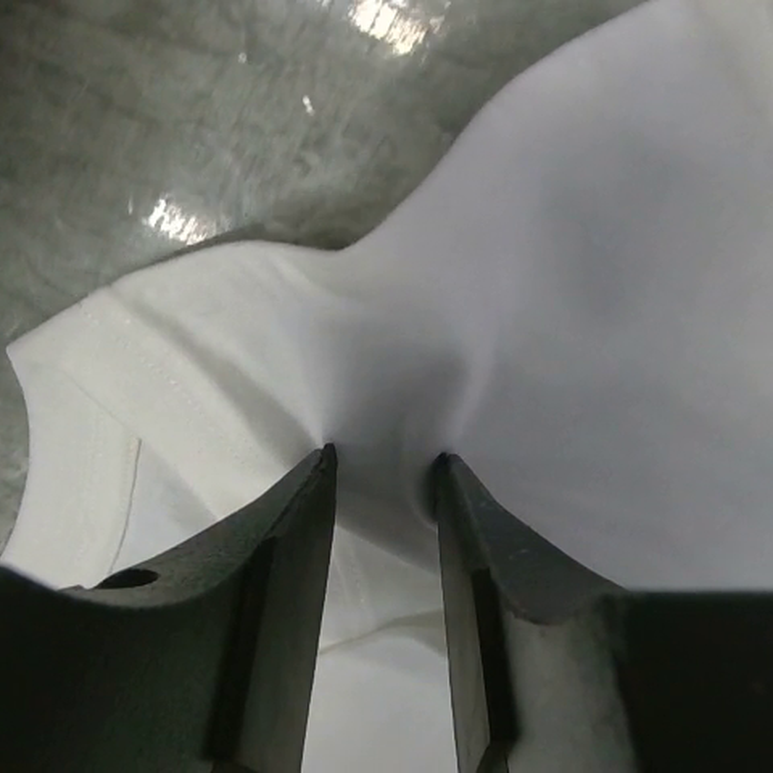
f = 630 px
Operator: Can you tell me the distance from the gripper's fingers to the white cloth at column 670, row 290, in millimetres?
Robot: Around 74 mm to the white cloth at column 670, row 290.
